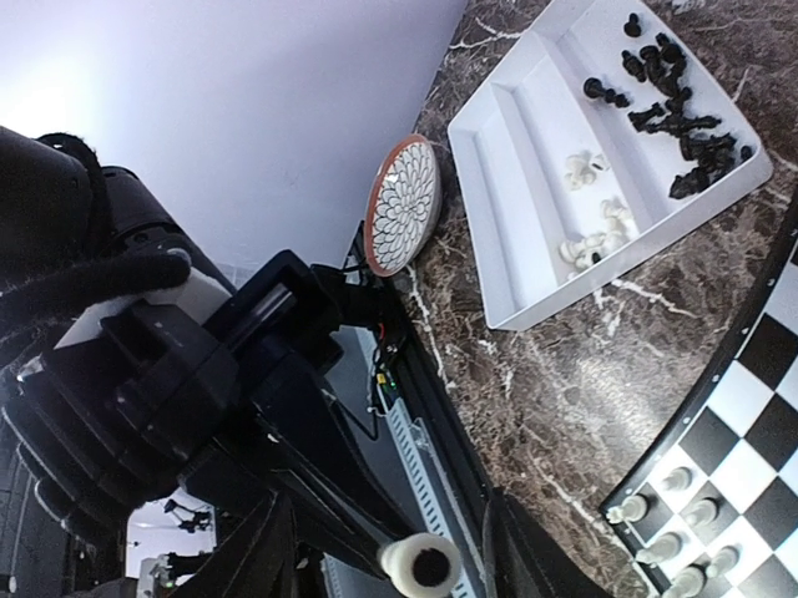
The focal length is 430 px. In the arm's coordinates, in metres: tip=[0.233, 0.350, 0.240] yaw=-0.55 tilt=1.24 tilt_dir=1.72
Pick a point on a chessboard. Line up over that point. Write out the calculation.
Chessboard: pixel (732, 432)
Going straight down, the gripper lands at: (715, 449)
Error right in the picture: about 0.013 m
Error up in the picture: about 0.008 m
Picture right, in the arm's axes = (cos(yaw), sin(yaw)) = (cos(-0.55), sin(-0.55)) = (0.853, -0.523)
Picture up, in the arm's axes = (-sin(yaw), cos(yaw)) = (0.523, 0.853)
Move = error right * picture right + error up * picture up = 0.013 * (0.853, -0.523) + 0.008 * (0.523, 0.853) = (0.015, 0.000) m
Target = tip + move = (0.233, 0.350) + (0.015, 0.000) = (0.248, 0.350) m
Length of the move = sqrt(0.015^2 + 0.000^2) = 0.015 m
Already lined up (within 0.02 m)? 0.015 < 0.02, so yes
